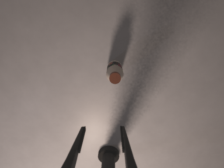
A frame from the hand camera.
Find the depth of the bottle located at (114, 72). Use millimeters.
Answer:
approx. 341 mm
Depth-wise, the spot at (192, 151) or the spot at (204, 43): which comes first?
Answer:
the spot at (204, 43)
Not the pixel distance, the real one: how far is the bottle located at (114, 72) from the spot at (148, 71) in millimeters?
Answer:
approx. 154 mm
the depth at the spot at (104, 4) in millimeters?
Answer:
approx. 377 mm
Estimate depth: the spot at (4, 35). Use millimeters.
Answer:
approx. 407 mm
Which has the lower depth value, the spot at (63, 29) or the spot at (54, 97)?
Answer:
the spot at (63, 29)
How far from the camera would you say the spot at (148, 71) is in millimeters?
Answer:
approx. 447 mm
